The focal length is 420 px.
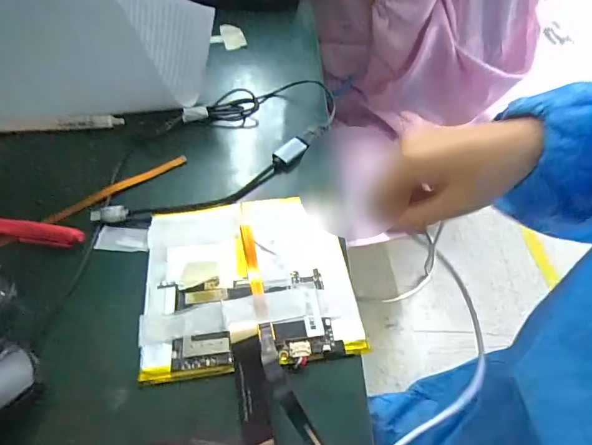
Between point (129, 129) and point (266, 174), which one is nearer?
point (266, 174)

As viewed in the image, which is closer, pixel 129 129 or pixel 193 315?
pixel 193 315

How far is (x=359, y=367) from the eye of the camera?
0.241 meters

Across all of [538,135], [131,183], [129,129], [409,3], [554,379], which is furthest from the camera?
[409,3]

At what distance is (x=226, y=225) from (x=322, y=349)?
4.34 inches

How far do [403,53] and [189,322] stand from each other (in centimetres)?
41.0

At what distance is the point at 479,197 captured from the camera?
26.9cm

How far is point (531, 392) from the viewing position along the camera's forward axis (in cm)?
23.7

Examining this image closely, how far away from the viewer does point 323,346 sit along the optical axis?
239mm

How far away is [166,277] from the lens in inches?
10.65

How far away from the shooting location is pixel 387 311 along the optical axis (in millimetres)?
1089

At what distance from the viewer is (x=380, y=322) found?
107.5 cm

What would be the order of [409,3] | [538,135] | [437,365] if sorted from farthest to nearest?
1. [437,365]
2. [409,3]
3. [538,135]

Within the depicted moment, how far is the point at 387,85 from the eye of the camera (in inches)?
20.69

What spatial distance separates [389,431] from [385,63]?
1.358ft

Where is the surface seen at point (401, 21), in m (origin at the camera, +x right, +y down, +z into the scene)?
(0.121, -0.230, 0.482)

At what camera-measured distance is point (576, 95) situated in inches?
10.63

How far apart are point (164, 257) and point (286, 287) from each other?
8.5 cm

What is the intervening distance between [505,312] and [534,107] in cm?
99.1

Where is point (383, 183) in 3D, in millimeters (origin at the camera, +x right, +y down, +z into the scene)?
(57, -25, 273)

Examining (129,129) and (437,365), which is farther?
(437,365)

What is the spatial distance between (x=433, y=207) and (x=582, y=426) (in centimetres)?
13.9

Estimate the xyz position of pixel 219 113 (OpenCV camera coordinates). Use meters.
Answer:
(-0.070, -0.100, 0.385)
